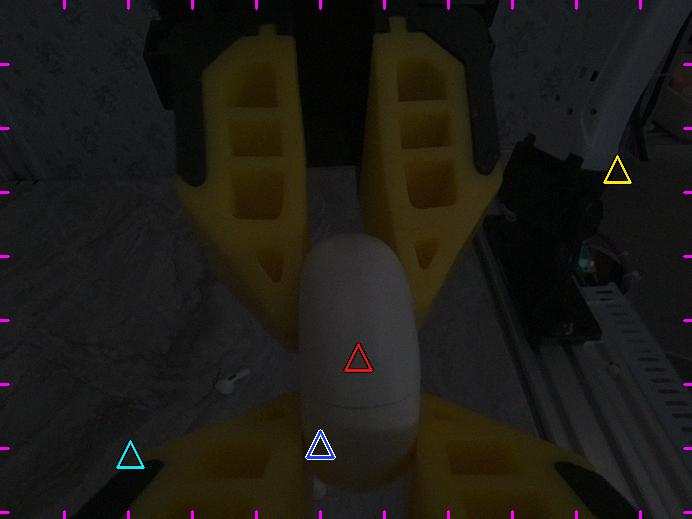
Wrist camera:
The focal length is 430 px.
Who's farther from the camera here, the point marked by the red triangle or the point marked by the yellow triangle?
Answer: point marked by the yellow triangle
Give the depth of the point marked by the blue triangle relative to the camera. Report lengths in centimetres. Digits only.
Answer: 6.6
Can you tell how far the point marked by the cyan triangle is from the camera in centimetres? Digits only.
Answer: 33.3
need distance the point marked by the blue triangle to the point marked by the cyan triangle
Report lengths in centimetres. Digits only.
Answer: 34.1
